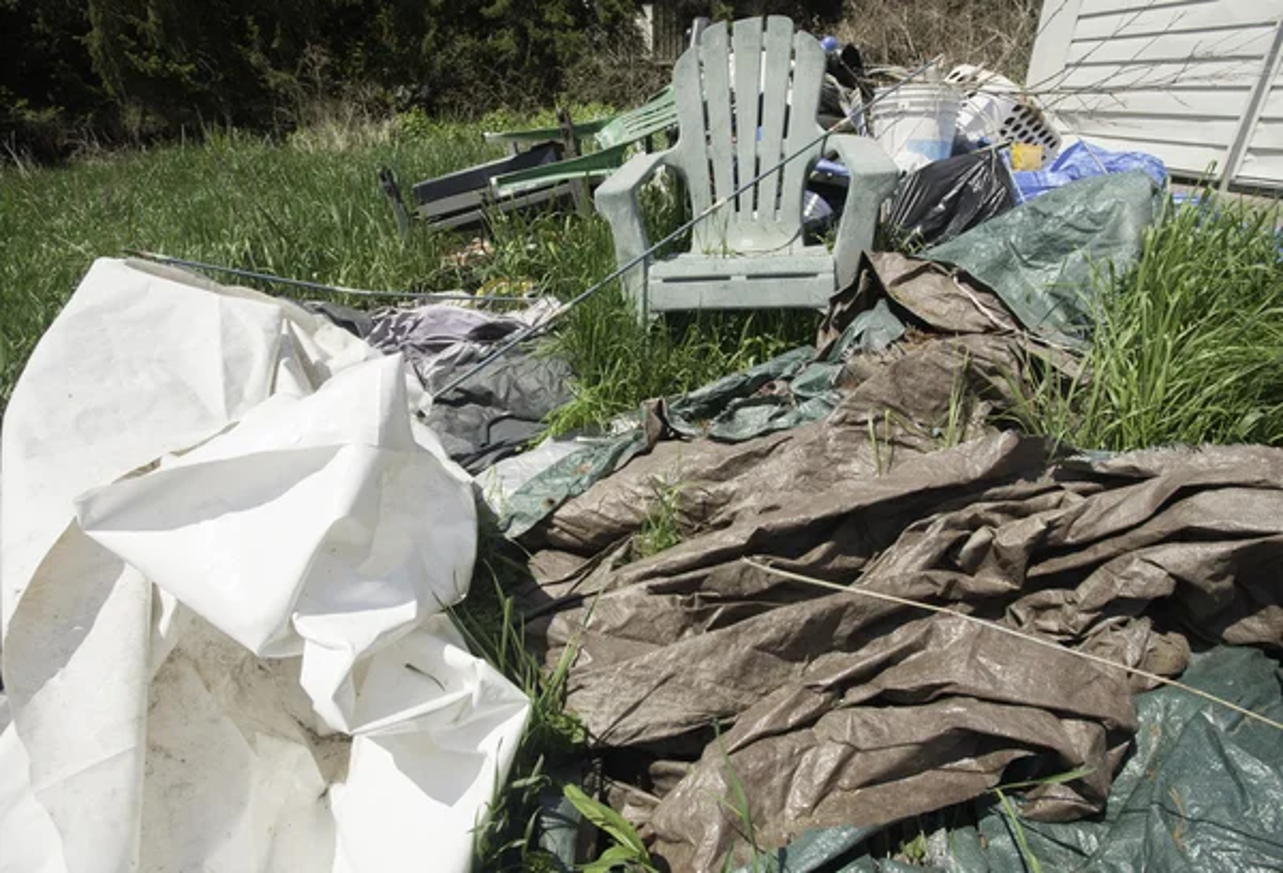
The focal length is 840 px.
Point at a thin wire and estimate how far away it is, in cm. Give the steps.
Pixel: (670, 236)
Edge pixels: (435, 394), (939, 56)
Apparent span = sqrt((939 - 435)^2 + (394 - 56)^2) = 607 px
Physical span ≈ 128.1 cm
Depth = focal length * physical span / apparent span = 840 * 128.1 / 607 = 177.3 cm
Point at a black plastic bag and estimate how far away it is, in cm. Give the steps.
Pixel: (950, 197)
Edge pixels: (888, 227), (1008, 172)
Apparent span = sqrt((1008 - 888)^2 + (227 - 172)^2) = 132 px
Physical span ≈ 35.8 cm
Depth = focal length * physical span / apparent span = 840 * 35.8 / 132 = 227.8 cm
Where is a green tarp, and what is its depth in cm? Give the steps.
Pixel: (713, 416)
Edge pixels: (499, 523), (901, 330)
Apparent span = sqrt((901 - 499)^2 + (523 - 330)^2) = 446 px
Physical span ≈ 90.7 cm
Depth = focal length * physical span / apparent span = 840 * 90.7 / 446 = 170.8 cm
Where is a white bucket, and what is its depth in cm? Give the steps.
Pixel: (916, 123)
Edge pixels: (882, 144), (961, 93)
Apparent span = sqrt((961 - 882)^2 + (144 - 93)^2) = 94 px
Physical span ≈ 31.3 cm
Depth = focal length * physical span / apparent span = 840 * 31.3 / 94 = 279.7 cm
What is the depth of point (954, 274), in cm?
180.9
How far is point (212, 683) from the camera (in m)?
1.152
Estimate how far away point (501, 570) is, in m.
1.448
